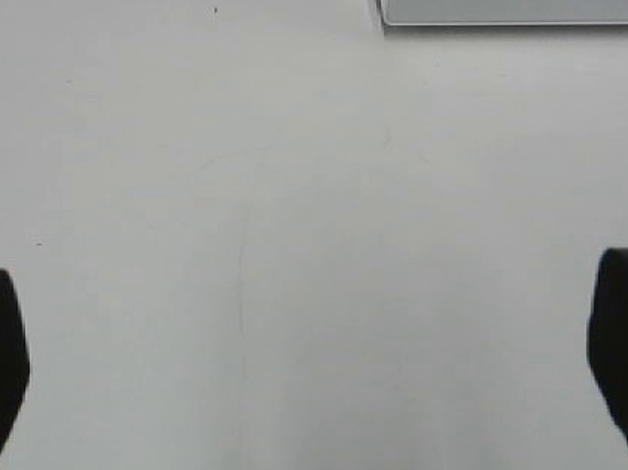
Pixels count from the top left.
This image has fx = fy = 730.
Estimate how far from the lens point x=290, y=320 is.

Approximately 41.3 cm.

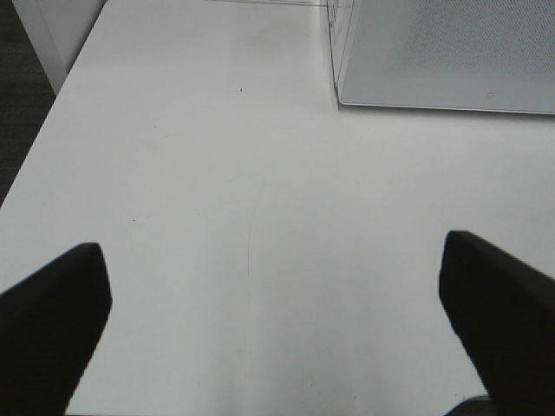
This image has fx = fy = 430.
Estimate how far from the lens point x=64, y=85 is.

Approximately 56.6 cm.

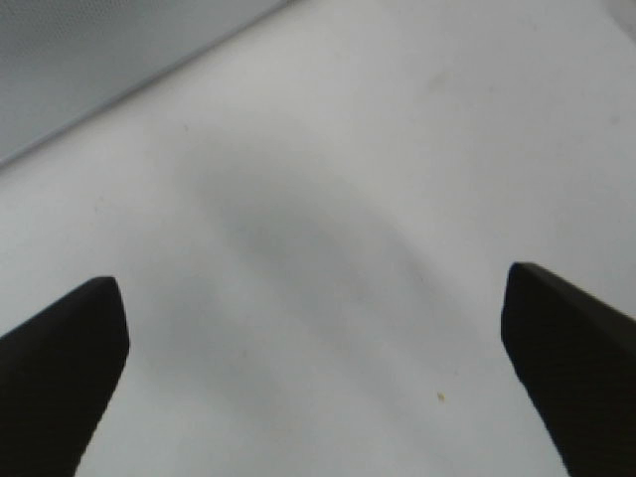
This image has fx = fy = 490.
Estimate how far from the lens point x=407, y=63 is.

Approximately 32.3 cm.

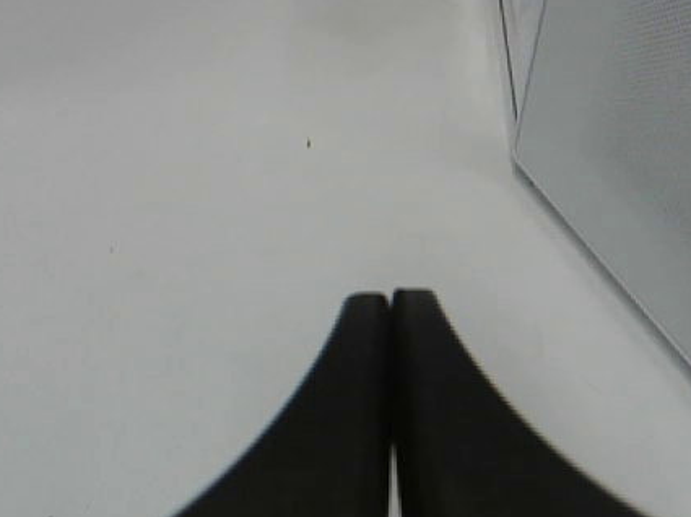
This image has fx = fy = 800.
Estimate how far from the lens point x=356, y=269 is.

Approximately 42.0 cm.

